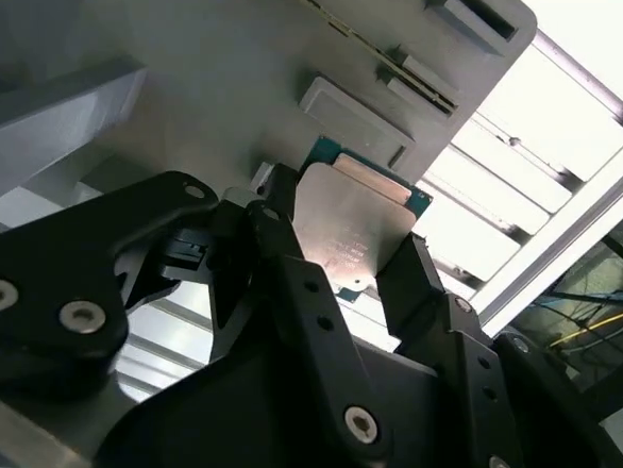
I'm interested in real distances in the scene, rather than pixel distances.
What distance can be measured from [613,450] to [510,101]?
16.9cm

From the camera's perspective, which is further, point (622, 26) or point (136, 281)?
point (622, 26)

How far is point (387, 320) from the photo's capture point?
137 mm

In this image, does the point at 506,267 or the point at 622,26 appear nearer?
the point at 622,26

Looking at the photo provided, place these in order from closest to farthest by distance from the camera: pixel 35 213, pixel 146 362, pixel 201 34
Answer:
pixel 201 34
pixel 35 213
pixel 146 362

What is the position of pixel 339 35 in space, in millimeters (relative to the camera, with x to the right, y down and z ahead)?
(13, -88, 188)

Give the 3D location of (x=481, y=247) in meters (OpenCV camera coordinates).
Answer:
(0.101, 0.008, 0.248)

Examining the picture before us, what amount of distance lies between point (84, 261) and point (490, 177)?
0.688ft

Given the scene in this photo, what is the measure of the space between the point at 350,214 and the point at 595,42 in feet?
0.509

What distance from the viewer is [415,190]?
0.139 m

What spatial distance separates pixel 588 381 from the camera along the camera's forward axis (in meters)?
1.423

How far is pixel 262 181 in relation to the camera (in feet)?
0.679

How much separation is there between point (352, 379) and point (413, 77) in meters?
0.144

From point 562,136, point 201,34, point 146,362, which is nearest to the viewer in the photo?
point 201,34

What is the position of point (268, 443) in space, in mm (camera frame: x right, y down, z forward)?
(-6, 31, 61)

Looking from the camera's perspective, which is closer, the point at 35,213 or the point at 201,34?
the point at 201,34

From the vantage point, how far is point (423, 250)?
0.141m

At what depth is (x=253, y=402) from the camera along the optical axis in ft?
0.217

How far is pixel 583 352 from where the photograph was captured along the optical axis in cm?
136.0

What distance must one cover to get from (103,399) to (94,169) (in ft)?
0.539

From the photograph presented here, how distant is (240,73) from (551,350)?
1486 mm

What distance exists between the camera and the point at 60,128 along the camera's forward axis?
0.140 m

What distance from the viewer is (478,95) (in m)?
0.198
